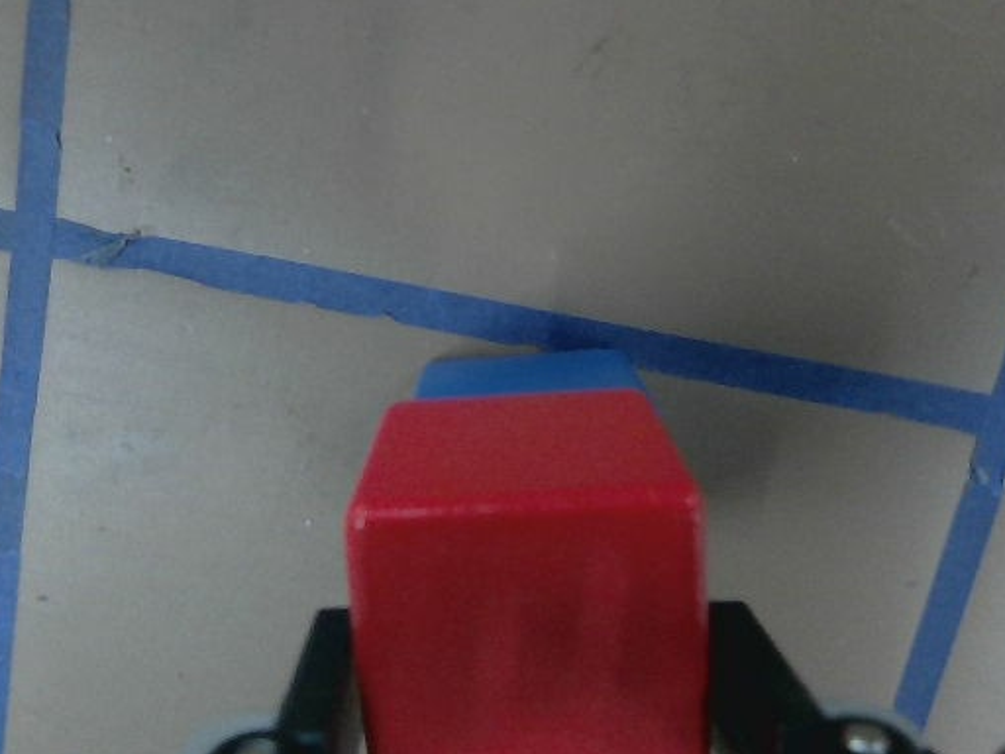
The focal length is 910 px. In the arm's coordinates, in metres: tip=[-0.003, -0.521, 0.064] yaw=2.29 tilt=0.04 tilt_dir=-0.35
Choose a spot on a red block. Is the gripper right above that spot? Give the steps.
Red block: pixel (528, 605)
Where the gripper would land: (528, 650)
Gap right in the image ~ -0.001 m
Gap up in the image ~ 0.019 m
Image right, in the arm's axes = (cos(yaw), sin(yaw)) = (cos(2.29), sin(2.29)) = (-0.659, 0.752)
Image up, in the arm's axes = (-sin(yaw), cos(yaw)) = (-0.752, -0.659)
Move = gap right * image right + gap up * image up = -0.001 * (-0.659, 0.752) + 0.019 * (-0.752, -0.659) = (-0.014, -0.013) m
Target = tip + move = (-0.003, -0.521) + (-0.014, -0.013) = (-0.017, -0.534) m
Length of the move = sqrt((-0.014)**2 + (-0.013)**2) = 0.019 m
Lined up (within 0.02 m)? 0.019 < 0.02, so yes
